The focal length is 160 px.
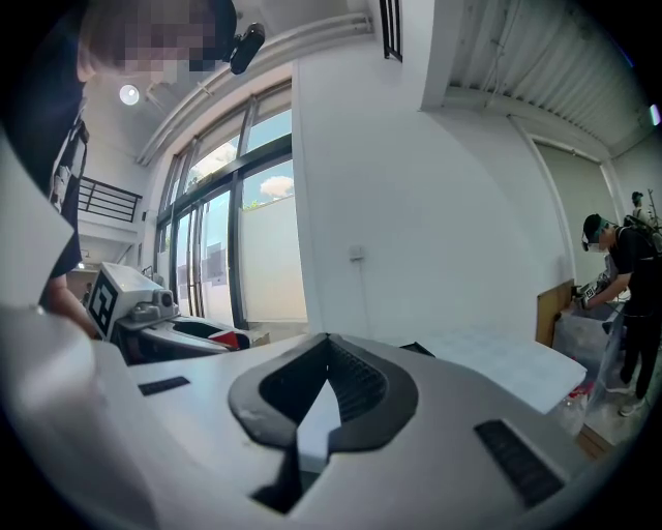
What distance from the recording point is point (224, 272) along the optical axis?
5.178 ft

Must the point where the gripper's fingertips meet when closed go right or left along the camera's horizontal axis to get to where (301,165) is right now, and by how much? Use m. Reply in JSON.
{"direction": "left", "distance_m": 0.234}

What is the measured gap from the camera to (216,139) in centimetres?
199.1

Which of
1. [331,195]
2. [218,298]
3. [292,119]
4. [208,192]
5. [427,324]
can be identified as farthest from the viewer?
[208,192]

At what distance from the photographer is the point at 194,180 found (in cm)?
181.2

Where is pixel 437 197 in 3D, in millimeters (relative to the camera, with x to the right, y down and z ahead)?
(686, -420, 864)

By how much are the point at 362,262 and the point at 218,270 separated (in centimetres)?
165.8

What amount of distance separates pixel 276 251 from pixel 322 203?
2.261ft

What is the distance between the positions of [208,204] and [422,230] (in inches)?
100.43

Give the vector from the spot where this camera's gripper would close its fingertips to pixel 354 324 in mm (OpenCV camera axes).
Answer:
(148, 340, 825)

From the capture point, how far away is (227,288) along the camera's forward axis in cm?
155.5

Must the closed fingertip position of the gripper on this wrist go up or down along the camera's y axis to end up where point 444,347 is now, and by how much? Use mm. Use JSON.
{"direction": "down", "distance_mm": 305}

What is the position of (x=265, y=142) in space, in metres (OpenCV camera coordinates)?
(-0.873, -1.571, 1.672)

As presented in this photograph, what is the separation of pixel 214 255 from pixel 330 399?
1.99m

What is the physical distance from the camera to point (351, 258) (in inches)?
38.31

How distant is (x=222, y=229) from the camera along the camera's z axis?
5.430 ft

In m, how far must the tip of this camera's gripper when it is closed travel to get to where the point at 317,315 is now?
0.93

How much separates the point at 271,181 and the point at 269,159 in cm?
29.3

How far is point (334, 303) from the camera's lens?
0.97 meters

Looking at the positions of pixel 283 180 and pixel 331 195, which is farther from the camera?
pixel 283 180

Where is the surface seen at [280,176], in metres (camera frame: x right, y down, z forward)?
(-0.562, -0.942, 1.559)

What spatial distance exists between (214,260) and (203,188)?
1106 mm

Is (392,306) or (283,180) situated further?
(283,180)

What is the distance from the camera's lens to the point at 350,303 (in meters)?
0.95

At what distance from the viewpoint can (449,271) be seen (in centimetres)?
81.5

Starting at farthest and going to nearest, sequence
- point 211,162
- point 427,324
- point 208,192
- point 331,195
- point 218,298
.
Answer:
point 211,162 > point 208,192 > point 218,298 > point 331,195 > point 427,324

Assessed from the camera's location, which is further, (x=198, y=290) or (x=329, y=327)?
(x=198, y=290)
